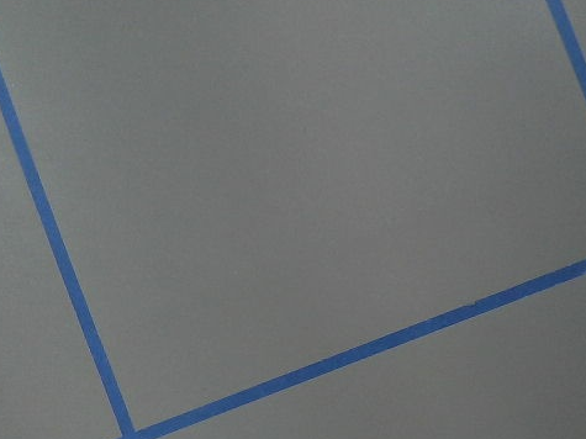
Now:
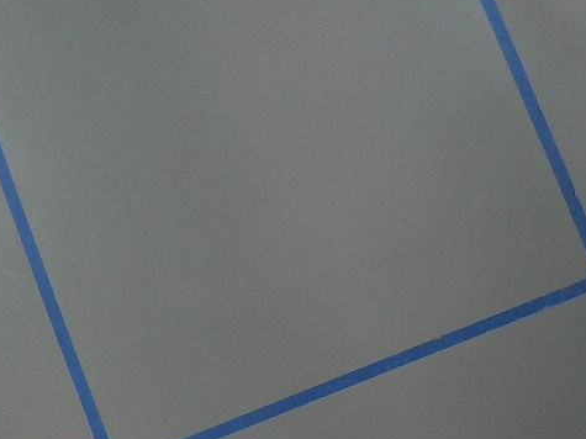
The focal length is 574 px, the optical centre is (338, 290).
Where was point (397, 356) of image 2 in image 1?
[428, 323]
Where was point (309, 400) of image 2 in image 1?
[334, 367]
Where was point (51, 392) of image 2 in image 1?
[64, 356]
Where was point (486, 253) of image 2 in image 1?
[524, 214]
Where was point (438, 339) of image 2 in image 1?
[471, 305]
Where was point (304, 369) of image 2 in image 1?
[329, 335]
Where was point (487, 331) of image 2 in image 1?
[524, 297]
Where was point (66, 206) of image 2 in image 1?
[79, 161]
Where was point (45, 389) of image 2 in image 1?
[58, 352]
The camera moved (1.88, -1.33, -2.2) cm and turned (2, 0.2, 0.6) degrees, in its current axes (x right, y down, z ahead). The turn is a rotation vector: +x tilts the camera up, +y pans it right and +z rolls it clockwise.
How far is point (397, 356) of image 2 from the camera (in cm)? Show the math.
Match in image 1: (428, 323)
Lens distortion: small
Without the rotation = (428, 323) rotated by (-2, -0.2, -0.6) degrees = (427, 342)
Shift in x = 427 - 397 = 30 px
Pixels from centre = 427 - 338 = 89 px
Depth = (focal length × move right - pixels from centre × move ahead) / shift = (574 × 1.88 - 89 × (-2.2)) / 30 = (1079.12 - (-195.8)) / 30 = 1274.92 / 30 = 42.5 cm
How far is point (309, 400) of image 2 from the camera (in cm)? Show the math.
Match in image 1: (334, 367)
Lens distortion: small
Without the rotation = (334, 367) rotated by (-2, -0.2, -0.6) degrees = (333, 388)
Shift in x = 333 - 309 = 24 px
Pixels from centre = 333 - 338 = -5 px
Depth = (focal length × move right - pixels from centre × move ahead) / shift = (574 × 1.88 - (-5) × (-2.2)) / 24 = (1079.12 - 11) / 24 = 1068.12 / 24 = 44.5 cm
